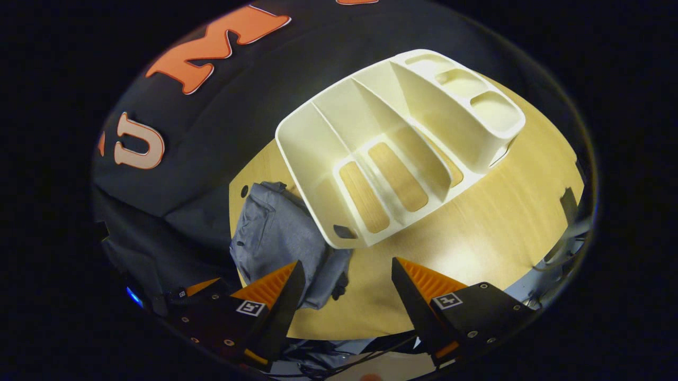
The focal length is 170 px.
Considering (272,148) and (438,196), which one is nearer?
(438,196)

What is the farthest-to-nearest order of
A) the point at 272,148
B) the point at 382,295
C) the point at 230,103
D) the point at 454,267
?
the point at 272,148
the point at 230,103
the point at 382,295
the point at 454,267

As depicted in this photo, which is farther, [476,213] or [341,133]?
[341,133]

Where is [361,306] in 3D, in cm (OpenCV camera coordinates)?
(4.4, 25.6, 27.1)

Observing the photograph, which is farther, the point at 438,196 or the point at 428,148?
the point at 438,196

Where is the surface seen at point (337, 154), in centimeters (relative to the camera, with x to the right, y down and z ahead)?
(-0.6, -9.8, 35.8)

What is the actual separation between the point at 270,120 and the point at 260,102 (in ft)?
0.313

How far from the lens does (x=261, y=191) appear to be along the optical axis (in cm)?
39.3

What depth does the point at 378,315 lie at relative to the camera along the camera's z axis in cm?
24.7

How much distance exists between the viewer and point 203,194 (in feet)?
1.826

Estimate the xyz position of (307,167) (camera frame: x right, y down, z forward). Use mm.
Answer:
(-55, -52, 278)

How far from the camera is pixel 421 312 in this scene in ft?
0.213

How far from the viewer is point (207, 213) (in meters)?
0.634

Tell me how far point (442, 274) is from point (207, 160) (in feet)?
2.361

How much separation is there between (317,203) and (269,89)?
0.436 m

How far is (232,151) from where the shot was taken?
532 mm

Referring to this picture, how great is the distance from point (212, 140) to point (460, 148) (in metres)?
0.704

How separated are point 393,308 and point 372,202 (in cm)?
24.1

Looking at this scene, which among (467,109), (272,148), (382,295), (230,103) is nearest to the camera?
(467,109)

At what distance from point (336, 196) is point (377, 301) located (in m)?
0.250

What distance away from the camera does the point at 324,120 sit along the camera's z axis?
0.872ft

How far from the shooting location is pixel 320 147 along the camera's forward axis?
322 mm

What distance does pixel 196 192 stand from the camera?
1.715 ft
